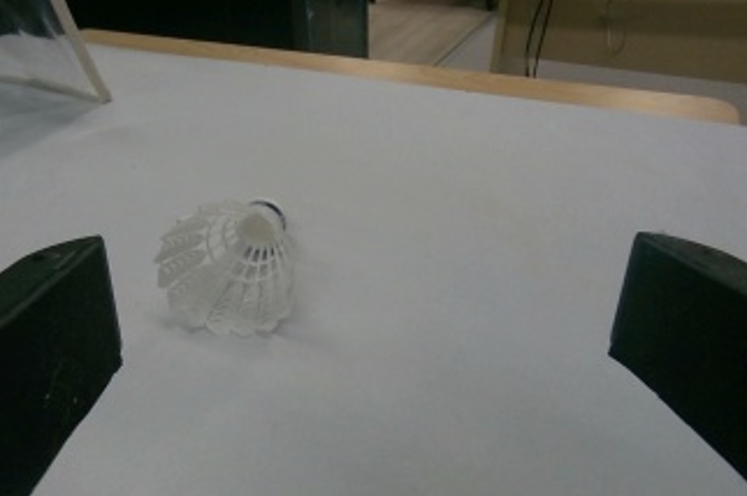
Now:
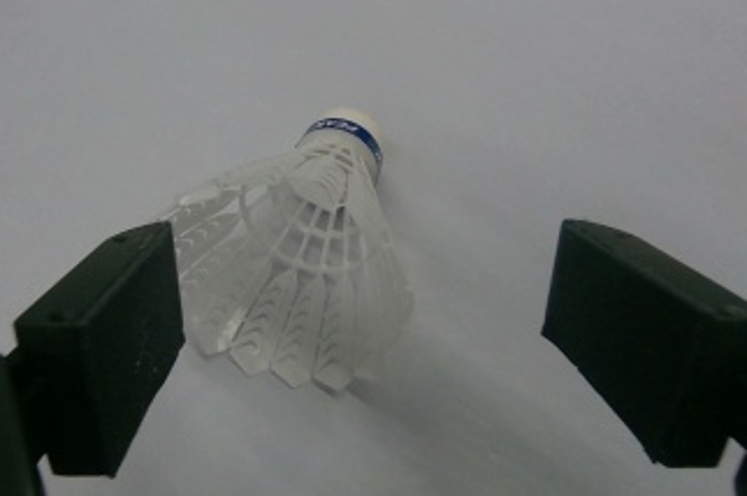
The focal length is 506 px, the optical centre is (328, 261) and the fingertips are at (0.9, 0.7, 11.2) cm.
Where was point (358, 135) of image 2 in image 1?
[272, 212]
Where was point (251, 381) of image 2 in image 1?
[220, 339]
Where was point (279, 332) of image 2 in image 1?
[234, 314]
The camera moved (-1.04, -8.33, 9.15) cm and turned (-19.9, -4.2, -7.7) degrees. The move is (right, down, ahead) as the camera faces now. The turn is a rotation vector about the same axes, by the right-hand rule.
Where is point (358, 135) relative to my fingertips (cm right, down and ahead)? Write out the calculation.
In image 1: (272, 212)
Lens distortion: small
With the camera's turn undone = (272, 212) rotated by (19.9, 4.2, 7.7) degrees = (326, 16)
Disparity in y = 16 - 135 = -119 px
Pixels from centre = 16 - 261 = -245 px
Depth = (focal length · move down - pixels from centre · move ahead) / disparity = (506 · (-8.33) - (-245) · 9.15) / (-119) = (-4214.98 - (-2241.75)) / (-119) = -1973.23 / (-119) = 16.6 cm
Right of the camera = (x - centre x) · depth / focal length = (358 - 328) · 16.6 / 506 = 1.0 cm
Down from the camera = (y - centre y) · depth / focal length = (135 - 261) · 16.6 / 506 = -4.1 cm
From the fingertips = (right, down, depth) - fingertips = (1.0, -4.1, 16.6) - (0.9, 0.7, 11.2) = (0.1, -4.8, 5.4) cm
Between the fingers? no
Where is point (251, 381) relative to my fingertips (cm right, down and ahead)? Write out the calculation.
In image 1: (220, 339)
Lens distortion: small
With the camera's turn undone = (220, 339) rotated by (19.9, 4.2, 7.7) degrees = (260, 149)
Disparity in y = 149 - 381 = -232 px
Pixels from centre = 149 - 261 = -112 px
Depth = (focal length · move down - pixels from centre · move ahead) / disparity = (506 · (-8.33) - (-112) · 9.15) / (-232) = (-4214.98 - (-1024.8)) / (-232) = -3190.18 / (-232) = 13.8 cm
Right of the camera = (x - centre x) · depth / focal length = (251 - 328) · 13.8 / 506 = -2.1 cm
Down from the camera = (y - centre y) · depth / focal length = (381 - 261) · 13.8 / 506 = 3.3 cm
From the fingertips = (right, down, depth) - fingertips = (-2.1, 3.3, 13.8) - (0.9, 0.7, 11.2) = (-3.0, 2.6, 2.6) cm
Between the fingers? no
